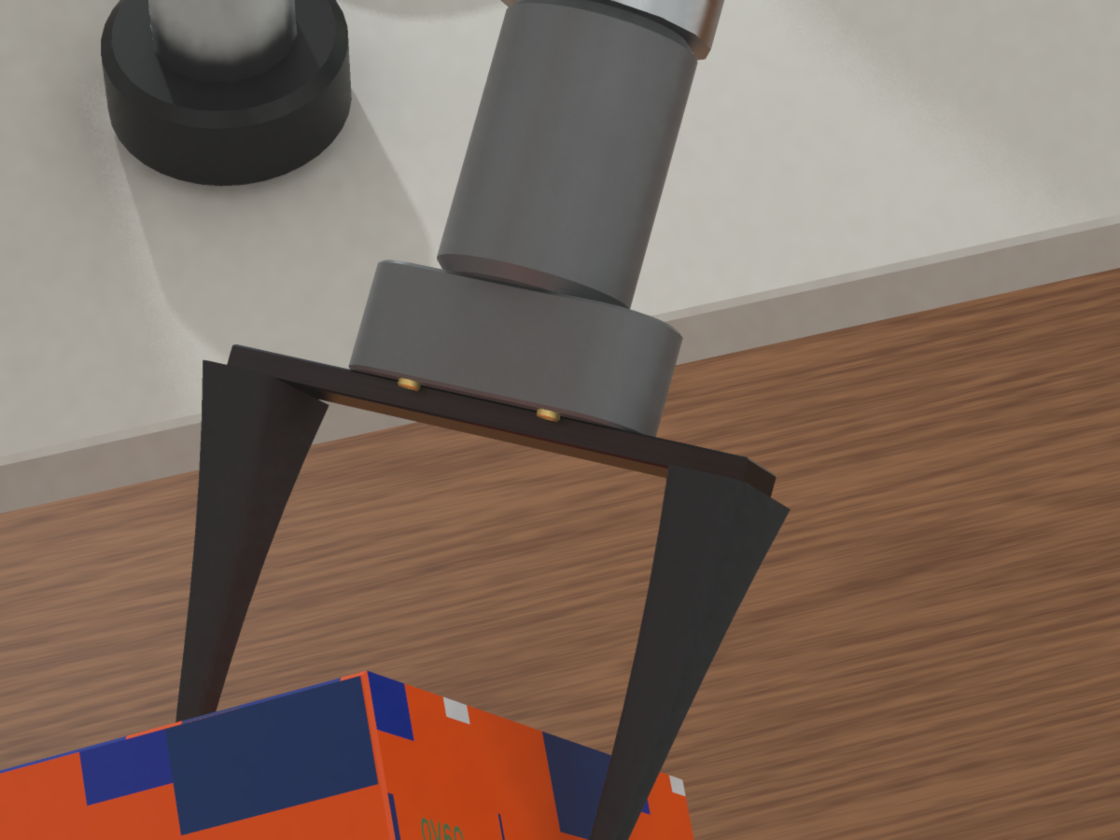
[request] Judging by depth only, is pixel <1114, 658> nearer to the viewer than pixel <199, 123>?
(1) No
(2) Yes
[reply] (1) No
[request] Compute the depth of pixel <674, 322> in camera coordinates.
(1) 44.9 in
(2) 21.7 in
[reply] (1) 44.9 in
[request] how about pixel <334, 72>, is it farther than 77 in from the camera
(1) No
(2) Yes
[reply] (1) No
